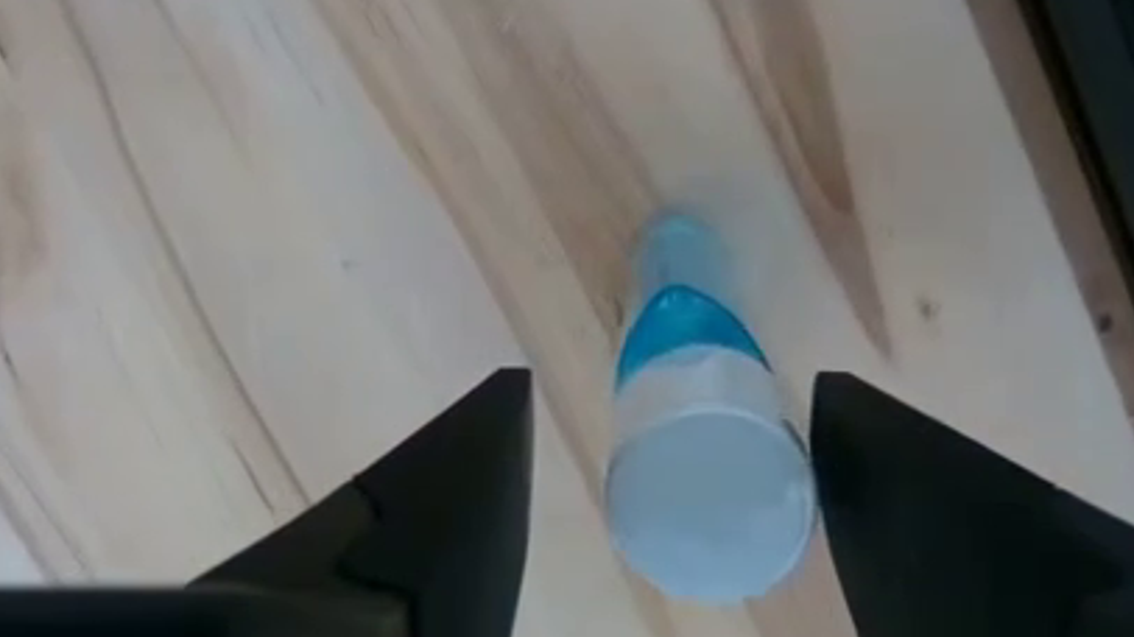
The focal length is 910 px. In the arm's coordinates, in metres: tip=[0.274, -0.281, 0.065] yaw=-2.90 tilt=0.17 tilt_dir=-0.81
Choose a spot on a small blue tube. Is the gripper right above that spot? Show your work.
Small blue tube: at (691, 456)
Where the gripper would land: (674, 405)
Gap right in the image ≈ 0.002 m
Gap up in the image ≈ -0.001 m
Image right, in the arm's axes = (cos(yaw), sin(yaw)) = (cos(-2.90), sin(-2.90)) = (-0.971, -0.239)
Image up, in the arm's axes = (-sin(yaw), cos(yaw)) = (0.239, -0.971)
Move = gap right * image right + gap up * image up = 0.002 * (-0.971, -0.239) + (-0.001) * (0.239, -0.971) = (-0.002, 0.000) m
Goal = tip + move = (0.274, -0.281) + (-0.002, 0.000) = (0.272, -0.281) m
Distance to move = sqrt((-0.002)^2 + 0.000^2) = 0.002 m
Lined up (within 0.02 m)? 0.002 < 0.02, so yes
